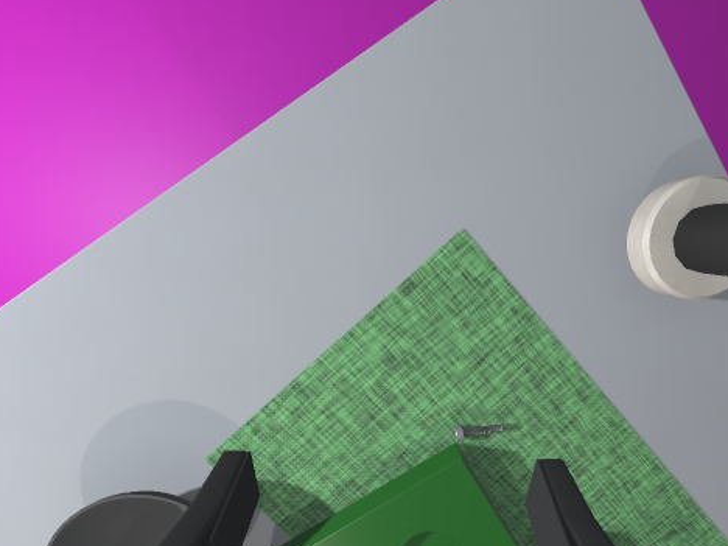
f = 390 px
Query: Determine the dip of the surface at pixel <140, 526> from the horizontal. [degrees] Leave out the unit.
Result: 2
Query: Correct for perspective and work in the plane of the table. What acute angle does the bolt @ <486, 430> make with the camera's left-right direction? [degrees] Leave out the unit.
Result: 7
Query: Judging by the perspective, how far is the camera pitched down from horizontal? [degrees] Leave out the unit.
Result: 85
